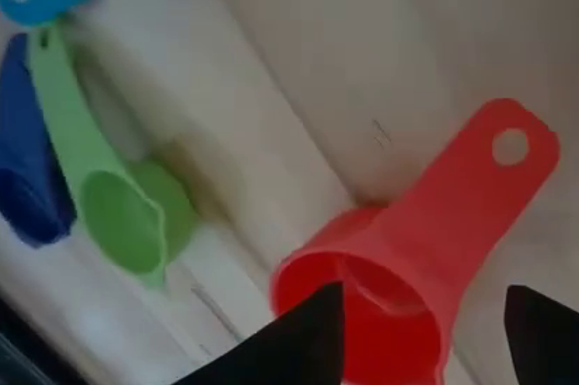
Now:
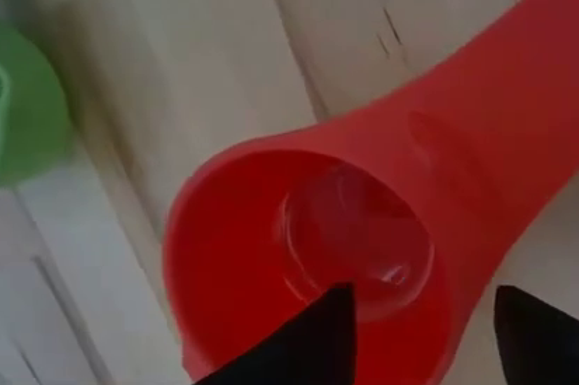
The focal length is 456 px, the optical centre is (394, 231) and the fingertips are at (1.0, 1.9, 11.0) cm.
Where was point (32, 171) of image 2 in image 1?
[182, 246]
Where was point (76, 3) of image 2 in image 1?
[179, 135]
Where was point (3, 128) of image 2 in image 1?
[165, 237]
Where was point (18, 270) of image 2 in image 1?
[187, 298]
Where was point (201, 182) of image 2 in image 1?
[282, 269]
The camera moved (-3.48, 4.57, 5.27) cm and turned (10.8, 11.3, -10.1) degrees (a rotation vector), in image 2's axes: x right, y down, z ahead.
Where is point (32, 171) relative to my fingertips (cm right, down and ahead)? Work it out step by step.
Same point in image 1: (182, 246)
Lens distortion: small
With the camera's turn undone = (182, 246) rotated by (-10.8, -11.3, 10.1) degrees = (48, 289)
Shift in y = 289 - 171 = 118 px
Pixels from centre = 289 - 231 = 58 px
Depth = (focal length × move down - pixels from centre × move ahead) / shift = (456 × 4.57 - 58 × 5.27) / 118 = (2083.92 - 305.66) / 118 = 1778.26 / 118 = 15.1 cm
Right of the camera ≈ -12.2 cm
Down from the camera ≈ -2.0 cm
From the fingertips = (right, down, depth) - fingertips = (-12.2, -2.0, 15.1) - (1.0, 1.9, 11.0) = (-13.2, -3.9, 4.1) cm
Between the fingers? no
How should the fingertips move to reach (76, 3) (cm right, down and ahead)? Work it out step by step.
Same point in image 1: (179, 135)
Lens distortion: small
With the camera's turn undone = (179, 135) rotated by (-10.8, -11.3, 10.1) degrees = (81, 169)
Shift in y = 169 - 3 = 166 px
Pixels from centre = 169 - 231 = -62 px
Depth = (focal length × move down - pixels from centre × move ahead) / shift = (456 × 4.57 - (-62) × 5.27) / 166 = (2083.92 - (-326.74)) / 166 = 2410.66 / 166 = 14.5 cm
Right of the camera ≈ -10.3 cm
Down from the camera ≈ -7.4 cm
From the fingertips = (right, down, depth) - fingertips = (-10.3, -7.4, 14.5) - (1.0, 1.9, 11.0) = (-11.3, -9.3, 3.5) cm
Between the fingers? no
